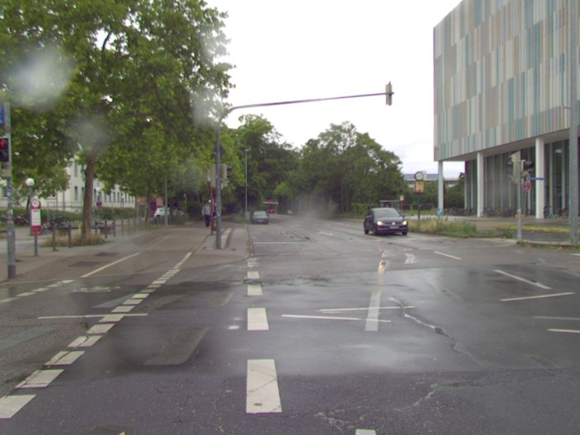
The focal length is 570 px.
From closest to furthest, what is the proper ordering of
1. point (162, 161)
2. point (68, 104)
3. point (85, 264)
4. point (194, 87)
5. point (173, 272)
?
1. point (173, 272)
2. point (85, 264)
3. point (68, 104)
4. point (194, 87)
5. point (162, 161)

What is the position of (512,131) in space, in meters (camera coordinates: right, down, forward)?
(23.81, -9.03, 62.11)

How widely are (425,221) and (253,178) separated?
4166 cm

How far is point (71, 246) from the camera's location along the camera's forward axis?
20743mm

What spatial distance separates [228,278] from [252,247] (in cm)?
1121

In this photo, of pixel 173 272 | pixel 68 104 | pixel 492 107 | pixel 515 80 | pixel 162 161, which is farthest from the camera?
pixel 492 107

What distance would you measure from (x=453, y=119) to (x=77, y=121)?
67.7m

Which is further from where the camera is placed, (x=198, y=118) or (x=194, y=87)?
(x=198, y=118)

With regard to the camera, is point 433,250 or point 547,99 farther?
point 547,99

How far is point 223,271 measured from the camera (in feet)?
43.3

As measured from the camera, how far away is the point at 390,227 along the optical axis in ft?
99.5

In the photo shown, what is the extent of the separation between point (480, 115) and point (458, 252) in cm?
5765

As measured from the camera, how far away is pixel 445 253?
16.4 meters

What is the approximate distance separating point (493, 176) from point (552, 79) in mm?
25196

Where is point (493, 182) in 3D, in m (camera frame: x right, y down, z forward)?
(27.26, -4.58, 77.54)

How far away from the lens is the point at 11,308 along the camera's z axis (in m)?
12.8

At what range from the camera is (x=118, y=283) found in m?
11.4

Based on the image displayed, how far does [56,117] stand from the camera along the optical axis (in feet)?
55.1

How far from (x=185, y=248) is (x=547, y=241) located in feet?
41.3

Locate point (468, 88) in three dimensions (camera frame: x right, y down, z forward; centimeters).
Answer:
(2271, -1599, 7341)

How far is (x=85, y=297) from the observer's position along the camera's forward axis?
22480 mm

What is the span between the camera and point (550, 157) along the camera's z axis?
207 feet

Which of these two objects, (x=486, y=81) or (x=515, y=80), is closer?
(x=515, y=80)
